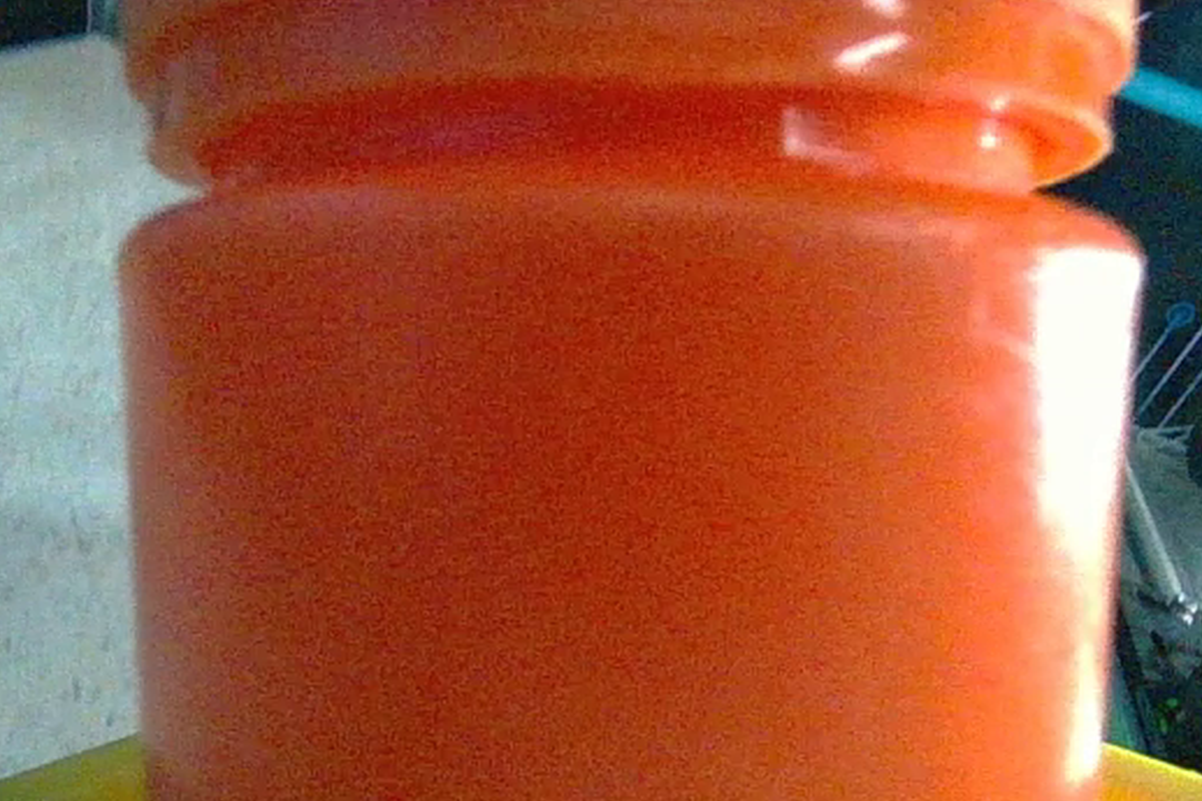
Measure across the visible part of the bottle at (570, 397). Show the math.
Real size ~ 5.7 cm
Edge pixels: (131, 397), (1126, 397)
Size in pixels = 1126 - 131 = 995 px
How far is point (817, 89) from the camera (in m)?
0.046
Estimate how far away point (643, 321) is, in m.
0.042
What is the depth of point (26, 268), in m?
0.415
